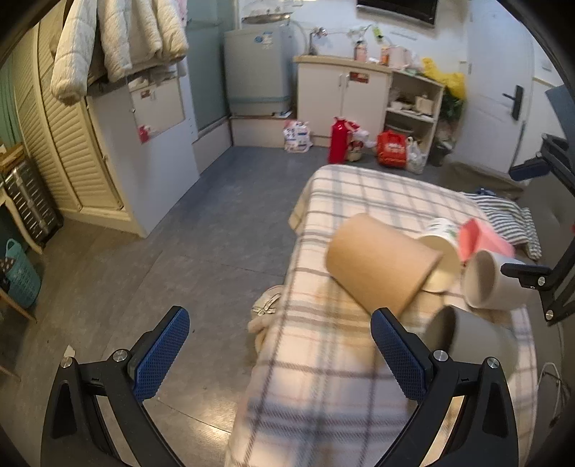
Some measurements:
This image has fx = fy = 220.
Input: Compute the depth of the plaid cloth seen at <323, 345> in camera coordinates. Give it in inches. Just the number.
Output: 7.2
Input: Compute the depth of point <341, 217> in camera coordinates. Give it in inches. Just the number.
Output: 11.9
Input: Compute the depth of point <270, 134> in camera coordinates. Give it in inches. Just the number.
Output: 65.7
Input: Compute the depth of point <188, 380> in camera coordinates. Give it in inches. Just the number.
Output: 22.6
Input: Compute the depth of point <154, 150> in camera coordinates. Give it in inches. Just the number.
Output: 36.8
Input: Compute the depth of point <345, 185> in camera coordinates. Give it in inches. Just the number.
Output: 14.2
